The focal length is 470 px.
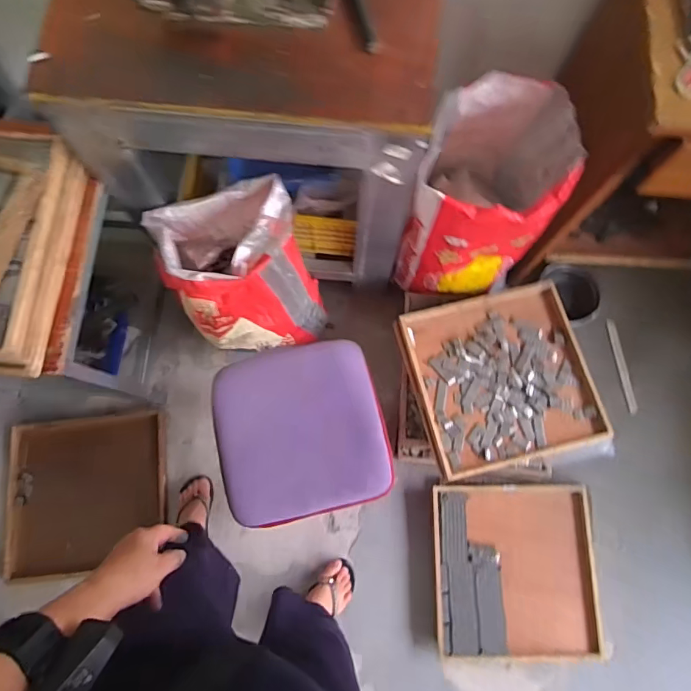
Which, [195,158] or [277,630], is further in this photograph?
[195,158]

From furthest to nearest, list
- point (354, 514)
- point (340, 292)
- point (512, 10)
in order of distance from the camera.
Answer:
point (340, 292), point (354, 514), point (512, 10)

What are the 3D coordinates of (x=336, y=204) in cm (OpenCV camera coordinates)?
(-2.3, -33.8, 112.1)

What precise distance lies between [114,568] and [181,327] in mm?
996

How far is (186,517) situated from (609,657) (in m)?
1.174

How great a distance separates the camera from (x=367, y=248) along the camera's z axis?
111.1 cm

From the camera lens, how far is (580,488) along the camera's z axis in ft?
4.109

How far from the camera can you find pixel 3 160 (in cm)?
79.5

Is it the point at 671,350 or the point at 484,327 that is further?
the point at 671,350

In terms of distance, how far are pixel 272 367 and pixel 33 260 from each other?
438 mm

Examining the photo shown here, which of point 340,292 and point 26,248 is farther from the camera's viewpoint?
point 340,292

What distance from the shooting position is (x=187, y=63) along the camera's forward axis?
73.1 centimetres

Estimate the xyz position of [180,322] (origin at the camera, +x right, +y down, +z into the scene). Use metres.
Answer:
(-0.482, -0.067, 1.370)

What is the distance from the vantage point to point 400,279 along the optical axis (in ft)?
4.153

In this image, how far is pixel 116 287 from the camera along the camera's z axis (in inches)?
51.07

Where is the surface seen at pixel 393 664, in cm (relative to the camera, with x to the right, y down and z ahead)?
(12.0, 78.9, 115.9)

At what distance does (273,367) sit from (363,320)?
0.589m

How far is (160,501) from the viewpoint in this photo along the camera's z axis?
1249 mm

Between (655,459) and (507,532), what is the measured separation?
62.9cm

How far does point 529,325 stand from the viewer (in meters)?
1.185

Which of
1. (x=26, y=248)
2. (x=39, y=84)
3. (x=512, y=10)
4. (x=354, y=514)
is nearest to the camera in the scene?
(x=39, y=84)

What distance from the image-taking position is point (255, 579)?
1.203 metres

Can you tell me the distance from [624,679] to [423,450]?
78.9cm
